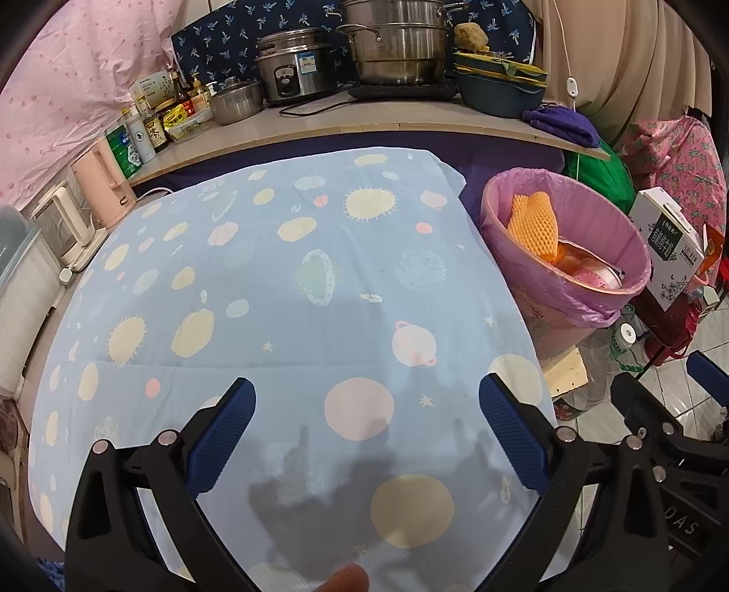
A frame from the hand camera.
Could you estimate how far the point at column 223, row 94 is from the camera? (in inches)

24.0 in.

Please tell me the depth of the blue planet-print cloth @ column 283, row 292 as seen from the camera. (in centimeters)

25.4 cm.

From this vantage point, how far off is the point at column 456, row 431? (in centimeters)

16.7 cm.

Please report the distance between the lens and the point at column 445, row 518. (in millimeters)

129 mm.

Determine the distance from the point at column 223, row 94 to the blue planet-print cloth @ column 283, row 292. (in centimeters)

79.1 cm.

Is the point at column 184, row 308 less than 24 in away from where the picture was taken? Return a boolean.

True

